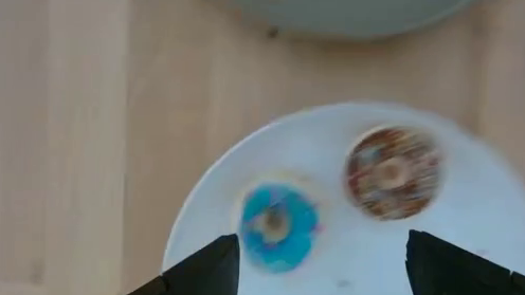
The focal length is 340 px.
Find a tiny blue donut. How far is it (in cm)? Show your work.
Location: (279, 226)
Endpoints: (280, 183), (280, 272)
Apparent size = 272 - 183 = 89 px
True size: about 4.6 cm
Distance from the camera = focal length * true size / apparent size = 340 * 4.6 / 89 = 17.6 cm
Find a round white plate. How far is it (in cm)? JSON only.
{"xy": [482, 215], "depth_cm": 18.0}
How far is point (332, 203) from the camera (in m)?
0.185
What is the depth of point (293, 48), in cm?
19.3
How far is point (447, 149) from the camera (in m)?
0.176
